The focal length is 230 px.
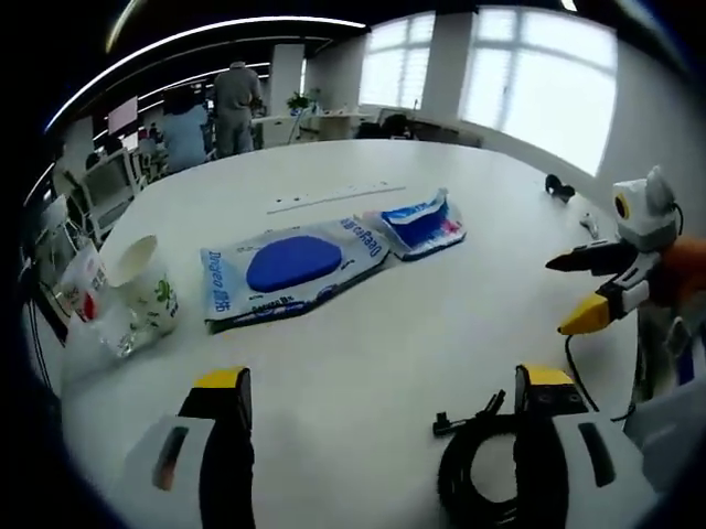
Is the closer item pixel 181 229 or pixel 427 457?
pixel 427 457

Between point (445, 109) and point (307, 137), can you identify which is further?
point (307, 137)

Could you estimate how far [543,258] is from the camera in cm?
34.1

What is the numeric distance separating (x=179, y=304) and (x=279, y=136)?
2892mm

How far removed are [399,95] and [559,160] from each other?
251.2 cm

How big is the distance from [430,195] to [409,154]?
0.402m

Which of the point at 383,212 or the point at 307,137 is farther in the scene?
the point at 307,137

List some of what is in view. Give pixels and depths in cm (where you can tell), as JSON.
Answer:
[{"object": "round white table", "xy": [441, 331], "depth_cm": 21.3}, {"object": "coiled black cable", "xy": [490, 463]}, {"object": "large white-and-blue packet", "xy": [289, 270], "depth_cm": 23.5}, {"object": "thin white strip", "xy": [320, 201], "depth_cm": 39.8}, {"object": "smaller blue packet", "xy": [426, 222], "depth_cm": 31.6}, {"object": "paper cup", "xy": [146, 284]}]

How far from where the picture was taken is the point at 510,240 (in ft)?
1.211

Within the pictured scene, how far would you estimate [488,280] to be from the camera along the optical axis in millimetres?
278

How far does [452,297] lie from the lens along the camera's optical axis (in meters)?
0.250

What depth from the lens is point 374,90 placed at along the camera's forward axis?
3153mm

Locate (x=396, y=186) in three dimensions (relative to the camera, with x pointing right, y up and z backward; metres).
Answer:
(0.047, 0.187, -0.487)

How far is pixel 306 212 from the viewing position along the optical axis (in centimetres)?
36.3

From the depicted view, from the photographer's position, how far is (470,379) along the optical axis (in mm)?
175

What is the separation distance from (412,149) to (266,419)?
97.9 cm

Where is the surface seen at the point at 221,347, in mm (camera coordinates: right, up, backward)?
(-139, -68, -170)

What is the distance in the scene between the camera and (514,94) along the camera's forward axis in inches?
61.65
